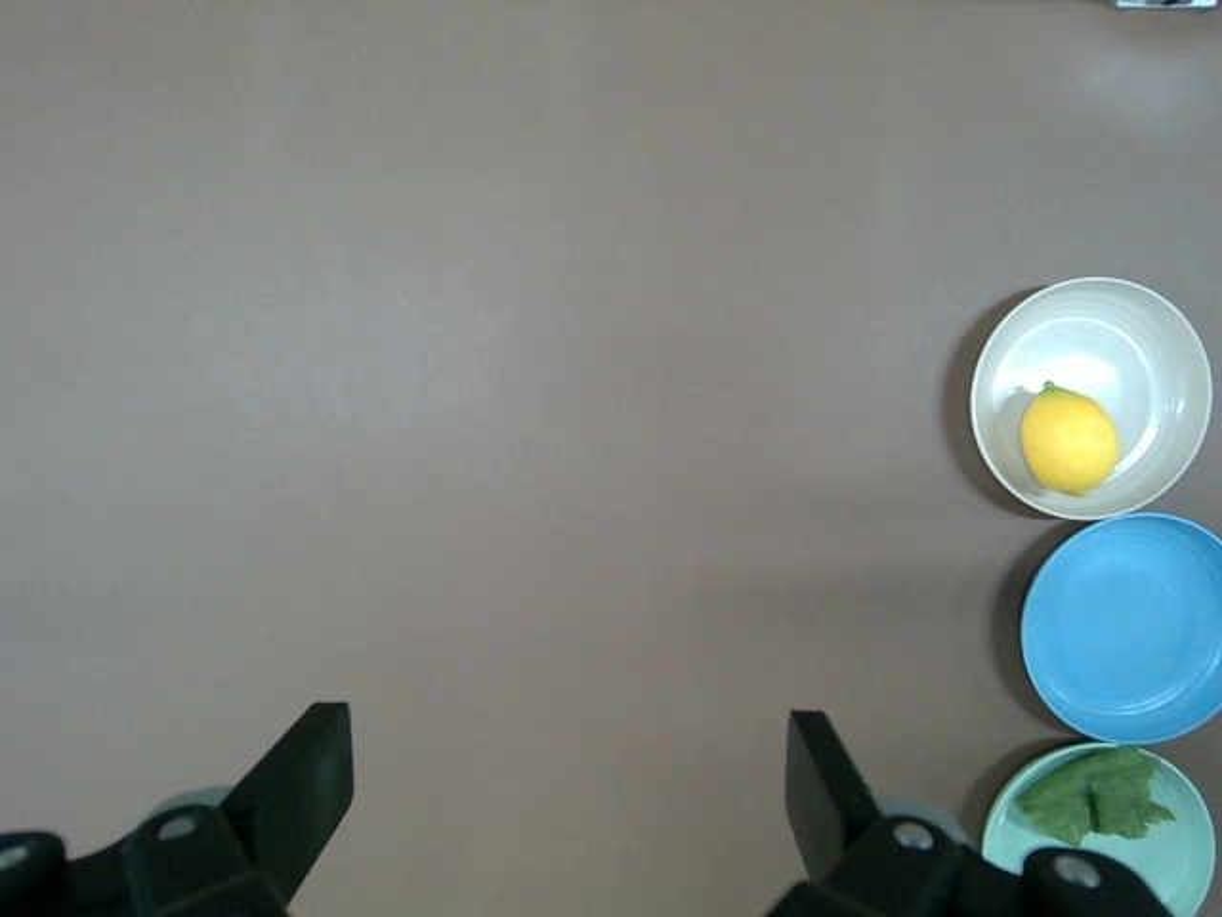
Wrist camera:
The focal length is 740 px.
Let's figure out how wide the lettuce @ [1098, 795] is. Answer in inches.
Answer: around 2.8 inches
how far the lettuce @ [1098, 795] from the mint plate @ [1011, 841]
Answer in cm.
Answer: around 8.4 centimeters
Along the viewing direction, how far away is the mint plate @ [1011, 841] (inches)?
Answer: around 25.3 inches
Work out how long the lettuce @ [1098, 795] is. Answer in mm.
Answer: around 112 millimeters
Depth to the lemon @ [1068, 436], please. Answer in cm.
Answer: around 56.6 centimeters
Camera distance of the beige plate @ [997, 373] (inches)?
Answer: around 24.2 inches
